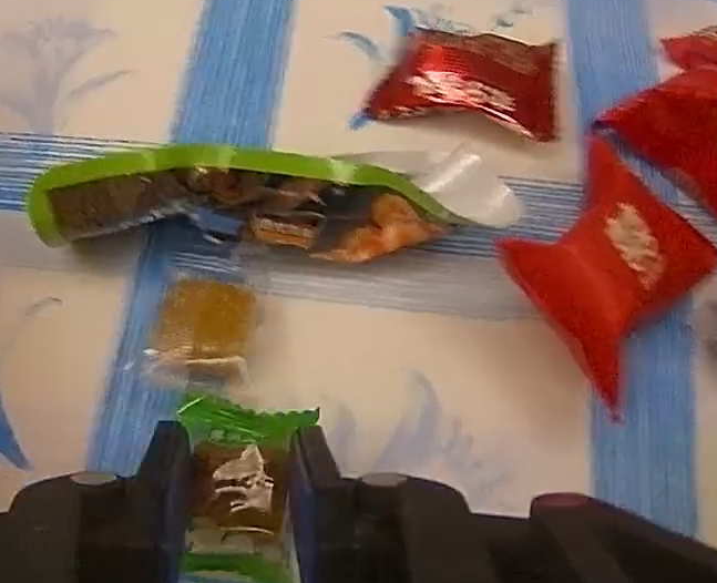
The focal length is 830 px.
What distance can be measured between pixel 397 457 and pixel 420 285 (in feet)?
0.146

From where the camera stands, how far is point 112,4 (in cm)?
24.9

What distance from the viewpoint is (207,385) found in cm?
19.2

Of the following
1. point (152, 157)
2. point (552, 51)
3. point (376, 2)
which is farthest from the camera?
point (376, 2)

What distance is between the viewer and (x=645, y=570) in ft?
0.276

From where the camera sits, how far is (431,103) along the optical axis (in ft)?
0.731

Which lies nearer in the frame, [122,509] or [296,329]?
[122,509]

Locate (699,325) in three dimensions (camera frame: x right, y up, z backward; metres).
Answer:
(0.090, -0.010, -0.204)

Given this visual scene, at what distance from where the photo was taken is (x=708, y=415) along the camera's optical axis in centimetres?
19.3

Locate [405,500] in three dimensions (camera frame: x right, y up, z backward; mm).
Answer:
(6, -26, -101)

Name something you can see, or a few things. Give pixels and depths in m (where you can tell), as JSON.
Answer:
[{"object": "amber candy", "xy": [205, 323], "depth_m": 0.188}, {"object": "small green-wrapped brown candy", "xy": [238, 489]}, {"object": "long green snack packet", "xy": [244, 206], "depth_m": 0.189}]

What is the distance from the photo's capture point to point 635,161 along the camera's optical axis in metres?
0.227

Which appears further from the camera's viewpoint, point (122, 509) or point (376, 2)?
point (376, 2)

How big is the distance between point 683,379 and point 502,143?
0.268 ft

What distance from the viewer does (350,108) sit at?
0.763ft

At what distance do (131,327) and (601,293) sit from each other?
111mm

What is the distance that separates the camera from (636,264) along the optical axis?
0.181 metres

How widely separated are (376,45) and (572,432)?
128 millimetres
